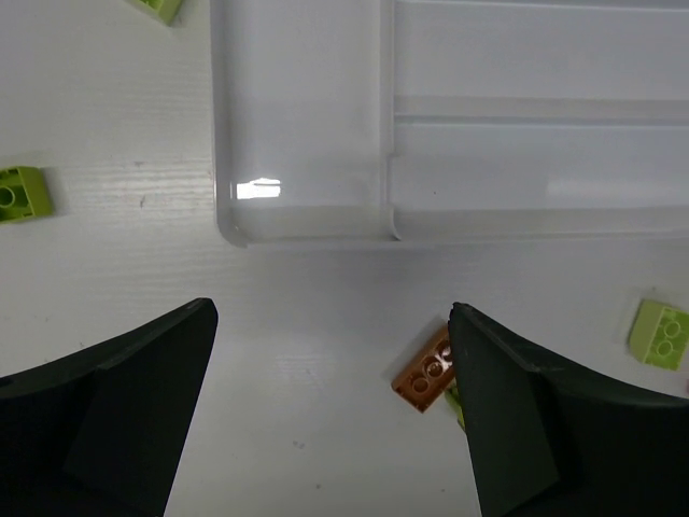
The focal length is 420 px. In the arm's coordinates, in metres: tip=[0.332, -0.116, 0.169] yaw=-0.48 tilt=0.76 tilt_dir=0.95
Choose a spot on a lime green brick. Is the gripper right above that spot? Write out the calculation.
Lime green brick: pixel (19, 194)
Spot straight below the gripper: (308, 258)
Offset right in the picture ~ -0.179 m
Offset up in the picture ~ 0.043 m
Picture right, in the arm's axes = (cos(yaw), sin(yaw)) = (cos(-0.48), sin(-0.48)) = (0.887, -0.462)
Picture up, in the arm's axes = (-sin(yaw), cos(yaw)) = (0.462, 0.887)
Move = offset right * picture right + offset up * picture up = -0.179 * (0.887, -0.462) + 0.043 * (0.462, 0.887) = (-0.139, 0.121) m
Goal = tip + move = (0.332, -0.116) + (-0.139, 0.121) = (0.193, 0.005) m
Length of the move = sqrt((-0.139)**2 + 0.121**2) = 0.184 m
Lined up (within 0.02 m)? 0.184 >= 0.02, so no
